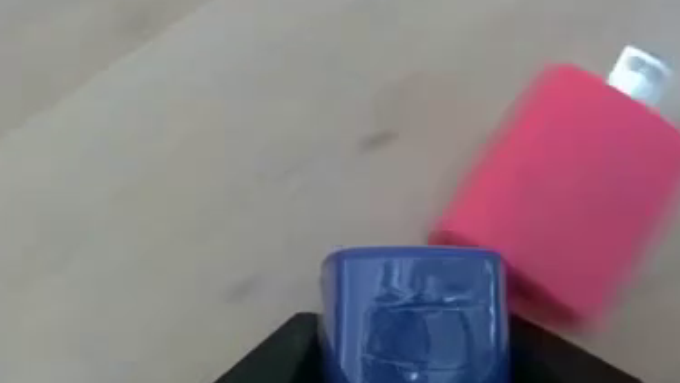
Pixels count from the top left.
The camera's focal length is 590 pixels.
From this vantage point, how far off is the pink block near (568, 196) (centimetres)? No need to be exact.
11 cm.
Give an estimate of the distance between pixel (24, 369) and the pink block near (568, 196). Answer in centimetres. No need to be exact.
12 cm.
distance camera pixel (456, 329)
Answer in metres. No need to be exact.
0.08 m.
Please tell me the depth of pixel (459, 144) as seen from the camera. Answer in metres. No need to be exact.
0.14 m.
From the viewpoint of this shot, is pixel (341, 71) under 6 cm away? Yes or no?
No.
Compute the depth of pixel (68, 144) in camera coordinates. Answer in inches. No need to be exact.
6 in.
